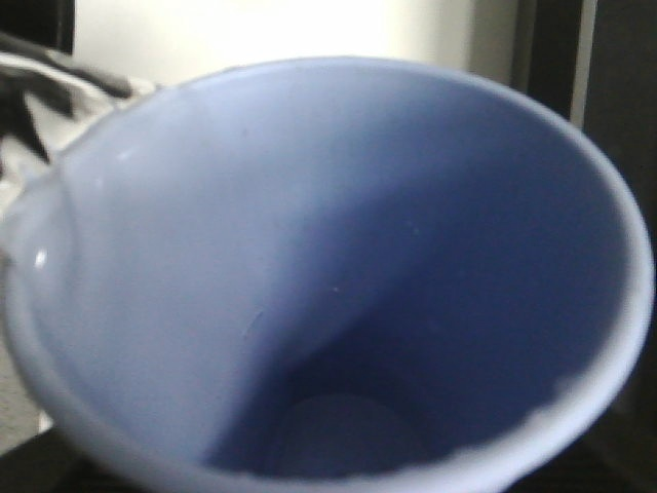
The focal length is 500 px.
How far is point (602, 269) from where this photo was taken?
0.252 ft

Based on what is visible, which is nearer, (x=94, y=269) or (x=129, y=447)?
(x=129, y=447)

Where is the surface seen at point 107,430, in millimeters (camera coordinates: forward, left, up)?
(56, 25, -21)

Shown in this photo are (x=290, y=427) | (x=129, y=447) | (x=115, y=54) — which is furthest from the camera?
(x=115, y=54)

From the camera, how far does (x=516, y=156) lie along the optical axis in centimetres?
9.9

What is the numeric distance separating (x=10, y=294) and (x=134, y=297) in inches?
1.27

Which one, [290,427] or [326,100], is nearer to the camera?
[326,100]

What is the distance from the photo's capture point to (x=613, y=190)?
7.9 cm

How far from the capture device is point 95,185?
0.300 feet

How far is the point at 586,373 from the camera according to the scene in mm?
62

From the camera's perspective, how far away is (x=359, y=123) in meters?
0.114

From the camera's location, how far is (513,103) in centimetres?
9.7

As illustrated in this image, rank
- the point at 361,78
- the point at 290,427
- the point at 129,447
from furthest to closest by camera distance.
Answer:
the point at 290,427 → the point at 361,78 → the point at 129,447

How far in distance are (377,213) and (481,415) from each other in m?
0.052

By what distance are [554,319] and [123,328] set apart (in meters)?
0.078

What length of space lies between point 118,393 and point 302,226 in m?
0.059

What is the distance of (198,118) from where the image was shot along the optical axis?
0.344 feet

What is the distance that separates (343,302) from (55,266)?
77 millimetres

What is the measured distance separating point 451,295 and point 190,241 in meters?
0.062

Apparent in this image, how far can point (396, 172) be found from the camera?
11.9 cm

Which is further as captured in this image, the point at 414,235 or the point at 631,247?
the point at 414,235

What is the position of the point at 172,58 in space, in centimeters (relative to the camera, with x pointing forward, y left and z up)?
(35.6, 11.2, 12.5)

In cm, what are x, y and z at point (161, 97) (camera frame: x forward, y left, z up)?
(10.0, 3.4, 2.7)
